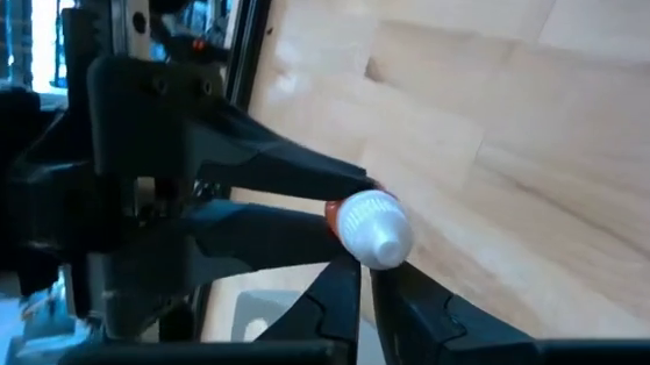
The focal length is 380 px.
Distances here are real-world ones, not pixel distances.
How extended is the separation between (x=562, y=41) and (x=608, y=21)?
0.019 m

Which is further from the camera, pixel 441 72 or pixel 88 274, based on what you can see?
pixel 441 72

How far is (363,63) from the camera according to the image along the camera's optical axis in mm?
314

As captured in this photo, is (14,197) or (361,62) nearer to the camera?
(14,197)

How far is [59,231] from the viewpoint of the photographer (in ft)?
0.390

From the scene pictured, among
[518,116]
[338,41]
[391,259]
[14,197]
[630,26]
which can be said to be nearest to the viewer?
[391,259]

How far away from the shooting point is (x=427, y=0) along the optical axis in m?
0.256

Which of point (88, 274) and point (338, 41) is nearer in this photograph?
point (88, 274)

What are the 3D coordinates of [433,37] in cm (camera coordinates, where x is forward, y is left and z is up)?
(24.9, -7.1, 9.5)

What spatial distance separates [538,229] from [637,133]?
0.188 feet

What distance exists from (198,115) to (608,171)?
165mm

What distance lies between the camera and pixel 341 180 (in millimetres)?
119

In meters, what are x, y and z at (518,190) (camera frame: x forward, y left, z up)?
(0.192, -0.099, -0.004)

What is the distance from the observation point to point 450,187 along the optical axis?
22.8 cm

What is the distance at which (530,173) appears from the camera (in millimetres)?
186

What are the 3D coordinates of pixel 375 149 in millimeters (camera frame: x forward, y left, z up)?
(293, -39, 26)

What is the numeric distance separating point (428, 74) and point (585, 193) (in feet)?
0.407

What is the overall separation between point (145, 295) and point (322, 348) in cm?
11.2

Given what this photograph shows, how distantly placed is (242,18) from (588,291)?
0.516 metres

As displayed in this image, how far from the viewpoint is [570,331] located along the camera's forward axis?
16.6cm

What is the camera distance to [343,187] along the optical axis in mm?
120

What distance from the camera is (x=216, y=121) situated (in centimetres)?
12.1

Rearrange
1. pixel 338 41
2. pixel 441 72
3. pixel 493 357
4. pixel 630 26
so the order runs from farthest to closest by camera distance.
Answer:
pixel 338 41 > pixel 441 72 > pixel 630 26 > pixel 493 357
